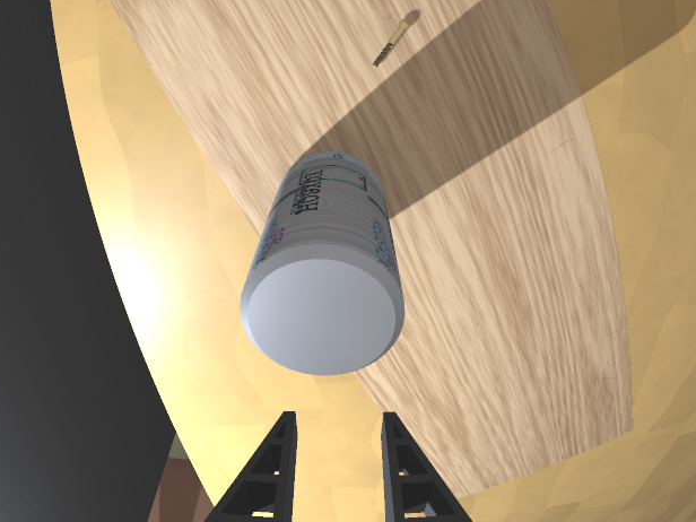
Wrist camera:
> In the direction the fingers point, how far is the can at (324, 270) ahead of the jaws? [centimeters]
Approx. 7 centimeters
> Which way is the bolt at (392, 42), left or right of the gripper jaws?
Right
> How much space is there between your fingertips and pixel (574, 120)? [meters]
Approx. 0.24 meters
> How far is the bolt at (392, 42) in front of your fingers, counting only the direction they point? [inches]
Approx. 7 inches
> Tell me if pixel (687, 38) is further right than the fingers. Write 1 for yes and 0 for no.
1
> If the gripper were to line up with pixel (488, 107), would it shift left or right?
Right
